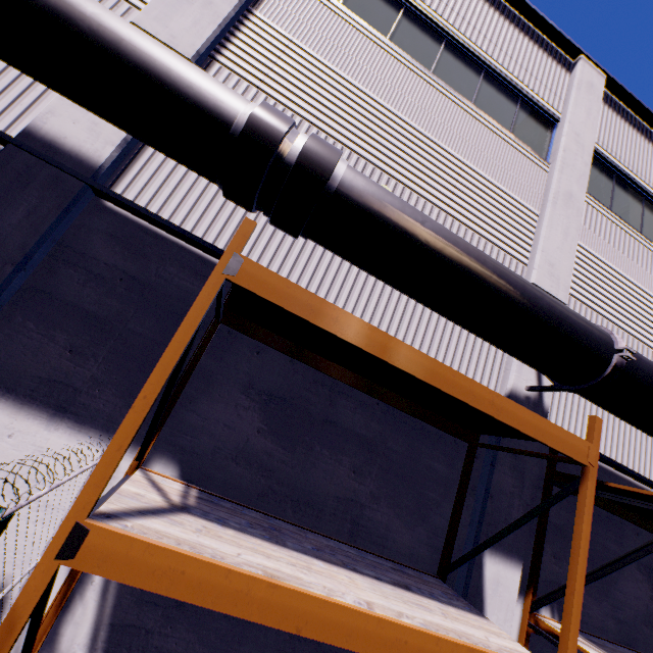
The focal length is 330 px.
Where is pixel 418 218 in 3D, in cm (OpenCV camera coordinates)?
(114, -133, 402)

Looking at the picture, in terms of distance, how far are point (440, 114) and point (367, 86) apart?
1.67 m

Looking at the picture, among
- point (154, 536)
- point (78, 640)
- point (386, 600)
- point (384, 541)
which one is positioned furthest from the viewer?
point (384, 541)

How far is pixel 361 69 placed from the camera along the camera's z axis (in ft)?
20.9

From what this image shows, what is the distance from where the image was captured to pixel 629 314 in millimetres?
7535

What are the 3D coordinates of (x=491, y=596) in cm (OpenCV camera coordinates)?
(243, 398, 482)

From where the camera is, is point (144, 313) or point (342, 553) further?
point (144, 313)

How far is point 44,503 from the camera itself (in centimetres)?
357

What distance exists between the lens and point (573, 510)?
5891 mm

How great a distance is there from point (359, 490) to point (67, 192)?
551 centimetres

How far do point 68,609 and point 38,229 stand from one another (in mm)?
4241

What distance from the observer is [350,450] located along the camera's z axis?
4785 mm

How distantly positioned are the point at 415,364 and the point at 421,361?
0.08 metres

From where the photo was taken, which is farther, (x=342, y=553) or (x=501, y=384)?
(x=501, y=384)

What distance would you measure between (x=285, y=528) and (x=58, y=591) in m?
2.35

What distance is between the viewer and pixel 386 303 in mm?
5484

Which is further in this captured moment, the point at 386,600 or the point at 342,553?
the point at 342,553

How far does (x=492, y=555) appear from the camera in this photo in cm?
495

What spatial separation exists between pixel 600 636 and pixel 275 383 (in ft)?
23.1

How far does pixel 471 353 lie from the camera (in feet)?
19.2

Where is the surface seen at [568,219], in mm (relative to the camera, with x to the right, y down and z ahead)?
(5326, -2343, 7176)

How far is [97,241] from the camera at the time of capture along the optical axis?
425 cm

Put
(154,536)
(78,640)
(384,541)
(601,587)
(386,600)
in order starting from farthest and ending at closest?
(601,587) > (384,541) > (78,640) > (386,600) > (154,536)
